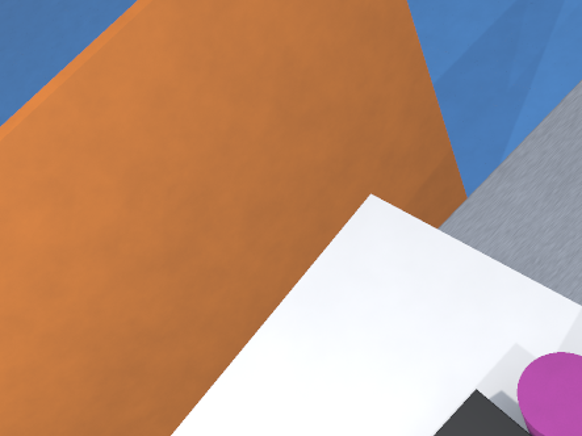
I'd like to know which is nearer the camera: the cylinder at pixel (568, 406) or pixel (217, 209).
A. pixel (217, 209)
B. the cylinder at pixel (568, 406)
Answer: B. the cylinder at pixel (568, 406)
Is pixel (492, 21) set back farther from the camera than pixel (82, 315)?
A. Yes
B. No
Answer: A. Yes
For this image, determine the depth of pixel (220, 365).
A. 1031 mm
B. 378 mm
C. 625 mm
D. 229 mm
Answer: A. 1031 mm
Which is at a greater distance from the camera, pixel (482, 113) or pixel (89, 374)?
A. pixel (89, 374)
B. pixel (482, 113)
Answer: B. pixel (482, 113)
Let me check the distance from the cylinder at pixel (568, 406) to pixel (188, 129).
A. 1989 mm
B. 516 mm
C. 809 mm
D. 1269 mm
Answer: B. 516 mm
How far from the camera would you say pixel (188, 129) is?
A. 361 mm
B. 743 mm
Answer: B. 743 mm
